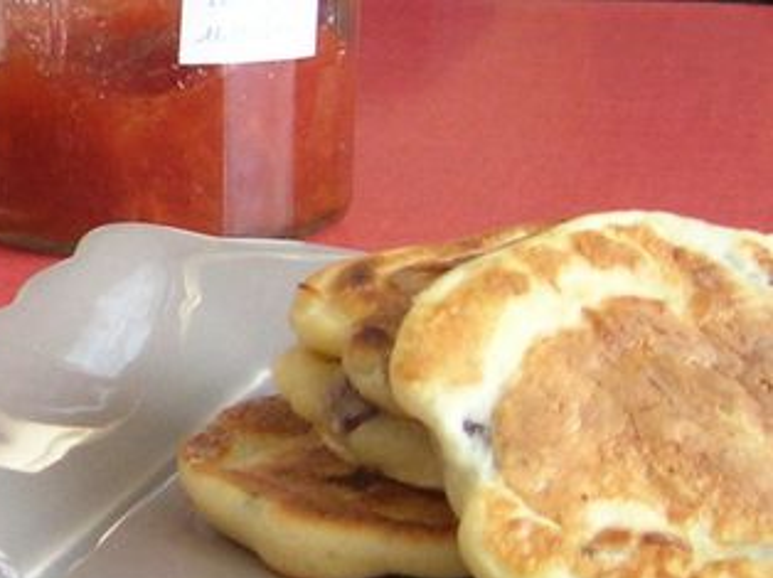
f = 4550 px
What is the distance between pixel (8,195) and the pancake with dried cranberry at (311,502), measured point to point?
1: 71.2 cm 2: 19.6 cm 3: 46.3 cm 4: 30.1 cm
4
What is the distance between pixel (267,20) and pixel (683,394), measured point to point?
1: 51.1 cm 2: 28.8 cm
2
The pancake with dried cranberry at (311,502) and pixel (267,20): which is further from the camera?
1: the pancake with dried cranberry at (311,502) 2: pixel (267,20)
2
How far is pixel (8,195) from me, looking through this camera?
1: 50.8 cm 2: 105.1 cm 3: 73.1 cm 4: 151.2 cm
2
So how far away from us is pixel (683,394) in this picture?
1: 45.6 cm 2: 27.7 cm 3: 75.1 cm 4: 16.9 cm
3
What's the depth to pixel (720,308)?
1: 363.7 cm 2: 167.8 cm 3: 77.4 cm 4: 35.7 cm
3
